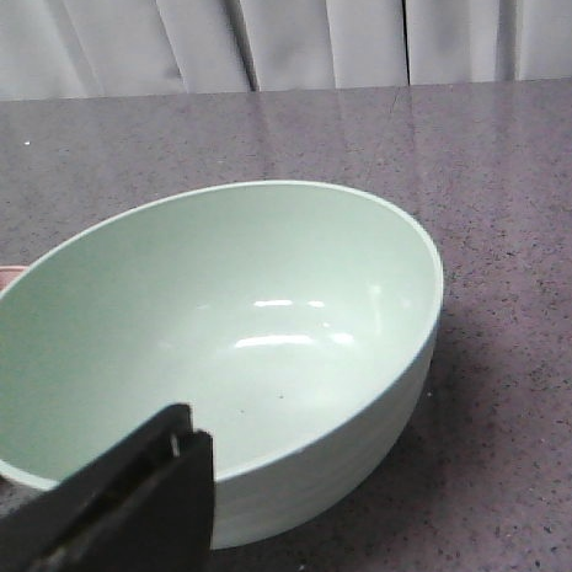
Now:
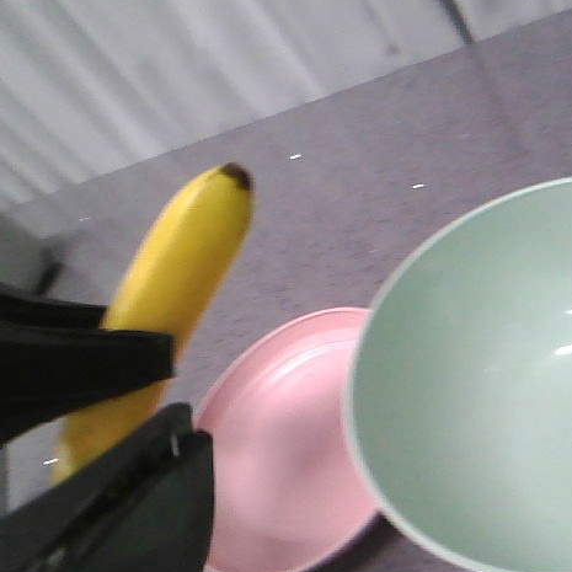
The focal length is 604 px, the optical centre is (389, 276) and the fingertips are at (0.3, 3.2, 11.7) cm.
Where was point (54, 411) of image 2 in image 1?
out of view
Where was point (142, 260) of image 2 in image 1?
out of view
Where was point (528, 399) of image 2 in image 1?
[199, 380]
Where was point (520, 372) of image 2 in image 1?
[199, 354]
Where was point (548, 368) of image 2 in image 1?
[226, 354]
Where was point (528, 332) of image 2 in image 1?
[216, 318]
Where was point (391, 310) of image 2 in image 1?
[52, 273]
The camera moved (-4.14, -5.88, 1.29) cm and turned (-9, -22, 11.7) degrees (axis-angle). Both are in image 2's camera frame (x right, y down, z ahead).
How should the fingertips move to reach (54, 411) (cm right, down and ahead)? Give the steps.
In image 1: out of view, so can't triangulate
Estimated depth ≈ 24.7 cm
Right of the camera ≈ -13.5 cm
Down from the camera ≈ 5.5 cm
Offset = (right, down, depth) − fingertips = (-13.5, 5.5, 24.7) − (0.3, 3.2, 11.7) = (-13.8, 2.3, 13.0) cm
Between the fingers? no
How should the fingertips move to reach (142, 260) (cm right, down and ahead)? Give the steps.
In image 1: out of view, so can't triangulate
Estimated depth ≈ 28.3 cm
Right of the camera = (x − centre x) × depth ÷ focal length = (142 − 389) × 28.3 ÷ 604 = -11.6 cm
Down from the camera = (y − centre y) × depth ÷ focal length = (260 − 276) × 28.3 ÷ 604 = -0.7 cm
Offset = (right, down, depth) − fingertips = (-11.6, -0.7, 28.3) − (0.3, 3.2, 11.7) = (-11.9, -3.9, 16.6) cm
Between the fingers? no
